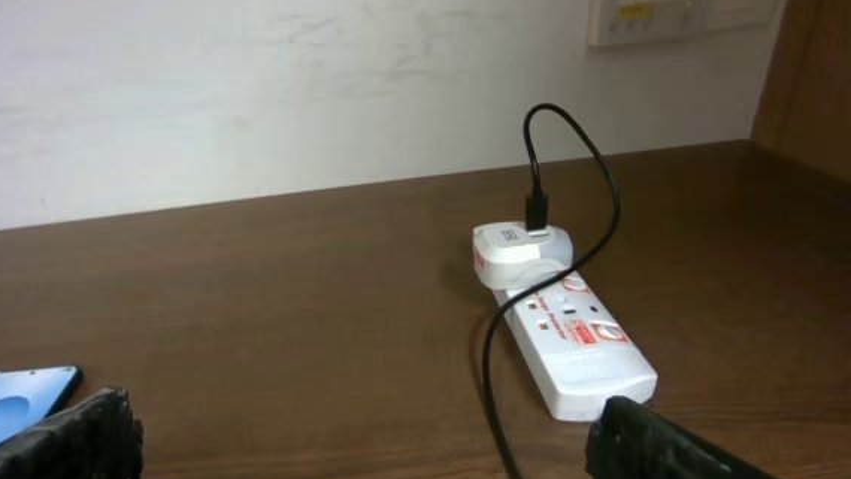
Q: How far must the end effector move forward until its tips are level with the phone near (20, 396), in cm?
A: Roughly 18.8 centimeters.
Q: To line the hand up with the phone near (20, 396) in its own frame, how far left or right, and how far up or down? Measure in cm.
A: Left: 24.7 centimeters, down: 17.0 centimeters.
